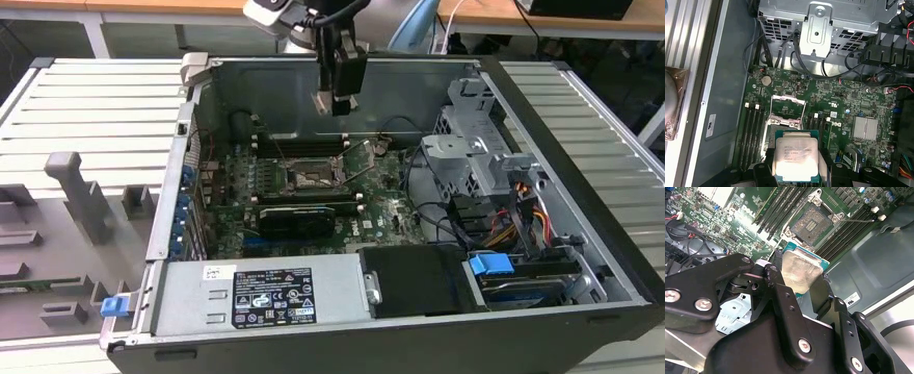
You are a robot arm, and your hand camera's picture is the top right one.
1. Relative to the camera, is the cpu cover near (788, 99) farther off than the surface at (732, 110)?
Yes.
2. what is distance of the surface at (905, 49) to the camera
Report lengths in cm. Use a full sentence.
The surface at (905, 49) lies at roughly 24.3cm from the camera.
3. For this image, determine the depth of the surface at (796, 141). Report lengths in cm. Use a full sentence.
From the lens, the surface at (796, 141) is about 15.3cm away.
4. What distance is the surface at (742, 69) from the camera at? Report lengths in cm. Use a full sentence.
The surface at (742, 69) is at a depth of 29.0cm.
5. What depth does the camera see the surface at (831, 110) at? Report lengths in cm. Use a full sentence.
The surface at (831, 110) sits 31.1cm from the camera.
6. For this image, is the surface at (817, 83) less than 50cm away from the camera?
Yes.
